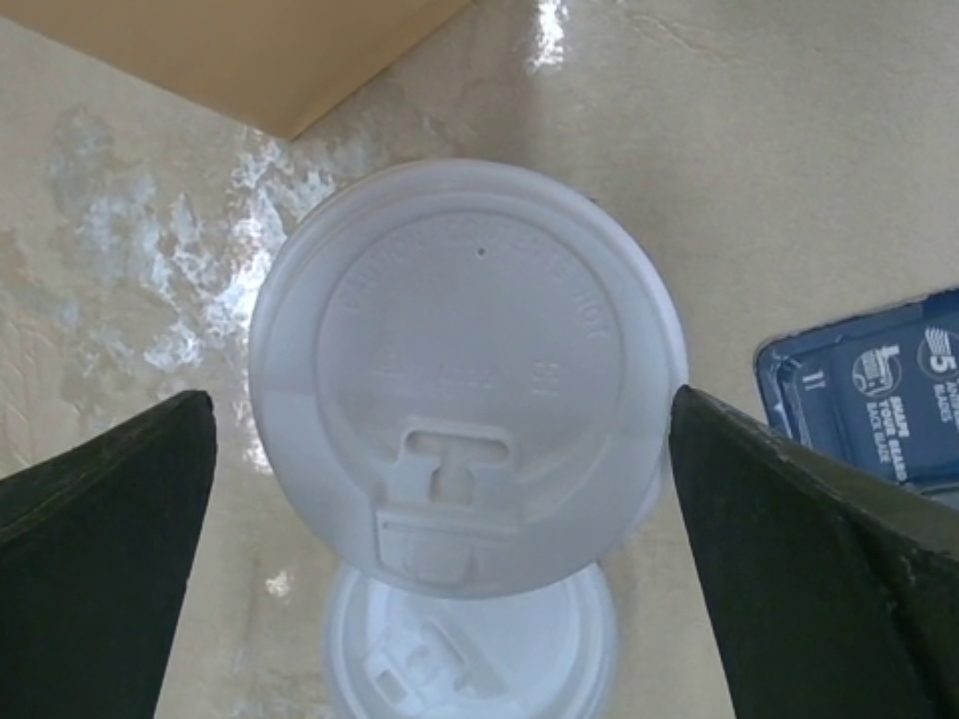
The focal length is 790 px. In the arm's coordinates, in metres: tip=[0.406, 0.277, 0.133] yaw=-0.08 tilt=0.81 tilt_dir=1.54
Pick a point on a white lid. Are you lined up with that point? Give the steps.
White lid: at (469, 355)
Spot straight below the gripper: (441, 407)
Gap right in the picture ≈ 0.006 m
Gap up in the picture ≈ 0.010 m
Picture right, in the arm's axes = (cos(yaw), sin(yaw)) = (cos(-0.08), sin(-0.08)) = (0.997, -0.080)
Picture up, in the arm's axes = (-sin(yaw), cos(yaw)) = (0.080, 0.997)
Move = gap right × picture right + gap up × picture up = 0.006 × (0.997, -0.080) + 0.010 × (0.080, 0.997) = (0.007, 0.009) m
New position = tip + move = (0.406, 0.277) + (0.007, 0.009) = (0.413, 0.286) m
Length of the move = √(0.007² + 0.009²) = 0.011 m
Lined up (within 0.02 m)? 0.011 < 0.02, so yes
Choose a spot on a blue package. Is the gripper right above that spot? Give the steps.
Blue package: at (937, 391)
Spot straight below the gripper: (441, 407)
Gap right in the picture ≈ 0.157 m
Gap up in the picture ≈ -0.016 m, after correcting for the viewing angle (in raw pixels, the point is above the landing spot)
Picture right, in the arm's axes = (cos(yaw), sin(yaw)) = (cos(-0.08), sin(-0.08)) = (0.997, -0.080)
Picture up, in the arm's axes = (-sin(yaw), cos(yaw)) = (0.080, 0.997)
Move = gap right × picture right + gap up × picture up = 0.157 × (0.997, -0.080) + (-0.016) × (0.080, 0.997) = (0.155, -0.029) m
New position = tip + move = (0.406, 0.277) + (0.155, -0.029) = (0.561, 0.248) m
Length of the move = √(0.155² + (-0.029)²) = 0.158 m
Lined up (within 0.02 m)? 0.158 ≥ 0.02, so no
